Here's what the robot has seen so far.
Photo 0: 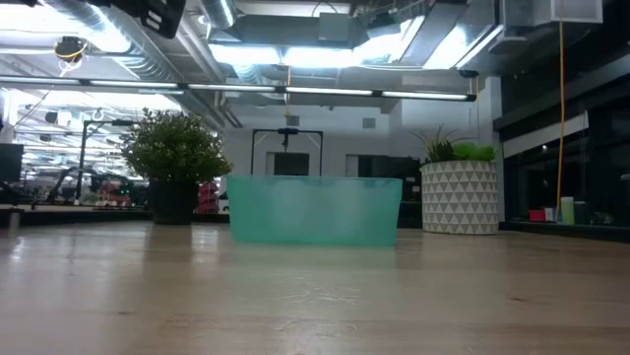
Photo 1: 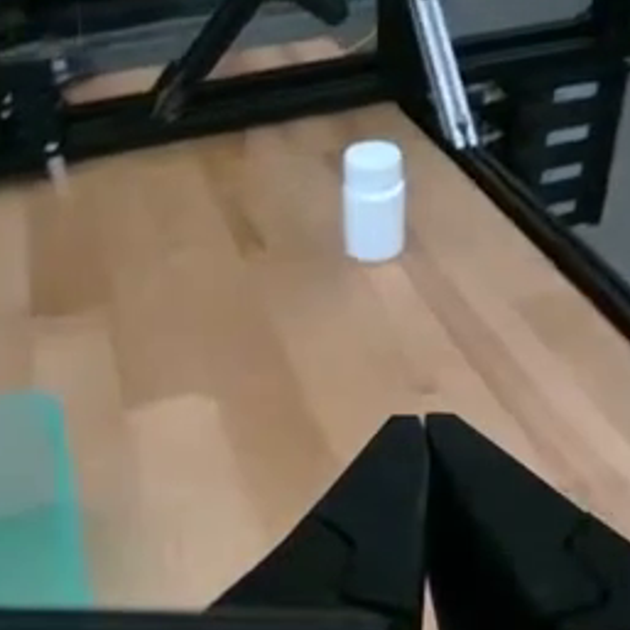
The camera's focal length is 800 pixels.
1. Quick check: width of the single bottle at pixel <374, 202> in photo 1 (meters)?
Approximately 0.040 m
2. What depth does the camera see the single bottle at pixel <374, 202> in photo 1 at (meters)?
Approximately 0.497 m
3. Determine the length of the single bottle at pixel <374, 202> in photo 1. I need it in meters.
Approximately 0.077 m
